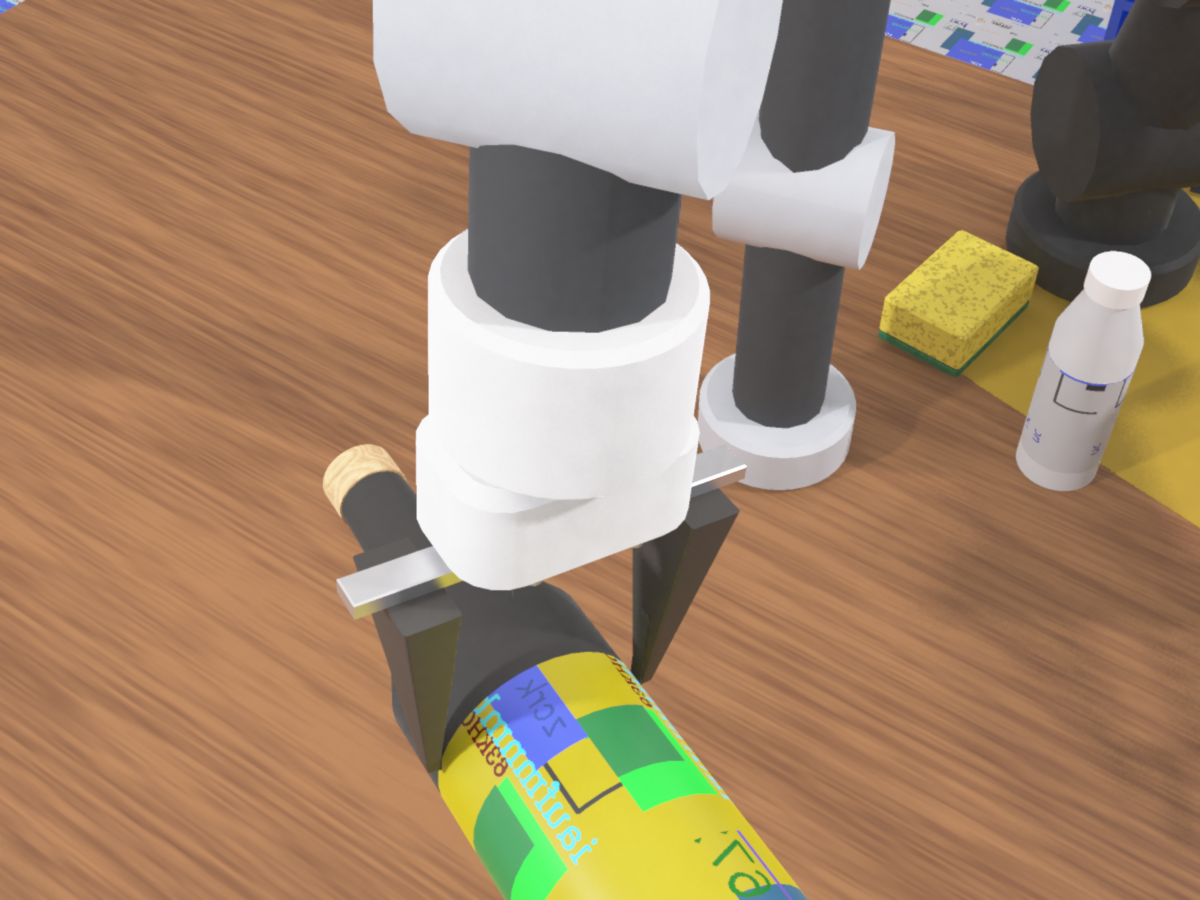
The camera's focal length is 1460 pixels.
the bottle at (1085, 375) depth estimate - 770 mm
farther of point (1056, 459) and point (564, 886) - point (1056, 459)
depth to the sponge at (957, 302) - 893 mm
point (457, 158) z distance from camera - 1053 mm
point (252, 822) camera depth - 695 mm
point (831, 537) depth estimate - 813 mm
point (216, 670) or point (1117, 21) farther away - point (1117, 21)
